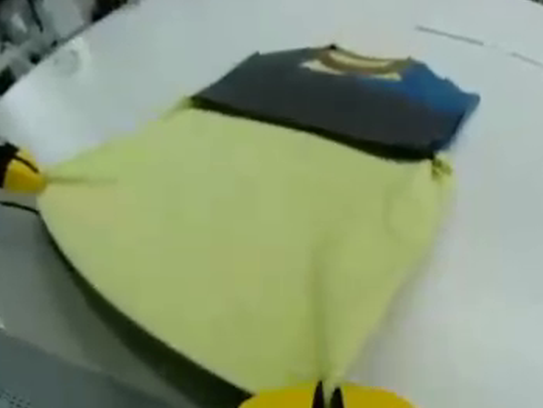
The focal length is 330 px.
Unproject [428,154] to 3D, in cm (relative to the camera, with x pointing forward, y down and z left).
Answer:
(26.0, -4.5, -13.3)

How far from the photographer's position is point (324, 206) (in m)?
0.217

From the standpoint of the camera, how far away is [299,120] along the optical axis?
30.3cm

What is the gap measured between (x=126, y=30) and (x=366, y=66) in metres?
0.969

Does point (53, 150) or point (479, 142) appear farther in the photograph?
point (53, 150)

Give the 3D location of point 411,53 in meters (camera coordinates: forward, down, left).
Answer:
(0.423, -0.229, -0.196)

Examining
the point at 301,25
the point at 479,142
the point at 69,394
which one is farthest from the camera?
the point at 301,25

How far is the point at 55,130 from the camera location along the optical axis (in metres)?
0.538

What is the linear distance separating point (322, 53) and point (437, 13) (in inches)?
13.68

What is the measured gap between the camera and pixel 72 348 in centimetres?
18.3

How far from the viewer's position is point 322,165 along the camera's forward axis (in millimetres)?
249

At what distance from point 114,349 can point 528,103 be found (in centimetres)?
49.2

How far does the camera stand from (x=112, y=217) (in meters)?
0.243

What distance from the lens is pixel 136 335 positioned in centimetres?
18.2

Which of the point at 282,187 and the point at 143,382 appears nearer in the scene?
the point at 143,382

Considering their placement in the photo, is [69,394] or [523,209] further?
[523,209]

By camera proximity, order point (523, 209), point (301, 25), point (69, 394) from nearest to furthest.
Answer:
point (69, 394)
point (523, 209)
point (301, 25)

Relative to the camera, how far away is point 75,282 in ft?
0.730

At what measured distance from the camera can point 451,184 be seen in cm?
24.4

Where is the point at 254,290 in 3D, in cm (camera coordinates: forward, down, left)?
(17.6, 4.7, 1.0)

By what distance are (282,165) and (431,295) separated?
14.5cm

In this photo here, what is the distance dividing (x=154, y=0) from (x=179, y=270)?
1610 mm

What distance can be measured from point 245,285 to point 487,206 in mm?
202
